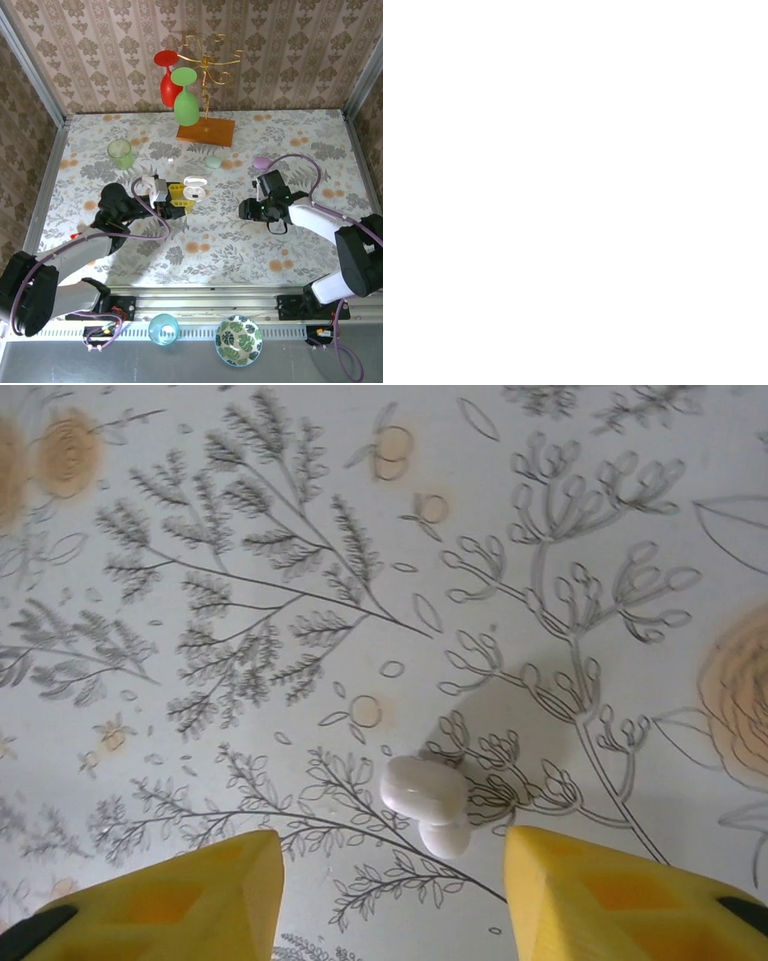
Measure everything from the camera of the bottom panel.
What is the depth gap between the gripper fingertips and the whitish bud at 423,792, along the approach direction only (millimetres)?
Approximately 20 mm.
